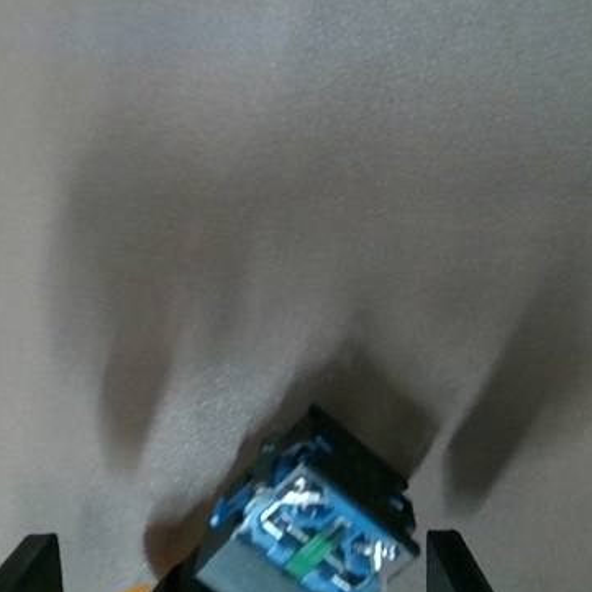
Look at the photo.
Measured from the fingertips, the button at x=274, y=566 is 2.8 centimeters away.
